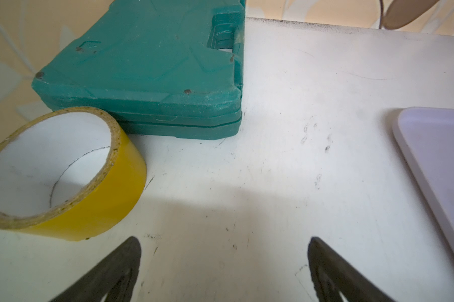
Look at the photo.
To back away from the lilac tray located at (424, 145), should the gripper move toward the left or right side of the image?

Left.

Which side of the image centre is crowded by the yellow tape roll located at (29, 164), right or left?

Left.

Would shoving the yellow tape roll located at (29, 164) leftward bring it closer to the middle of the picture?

No.

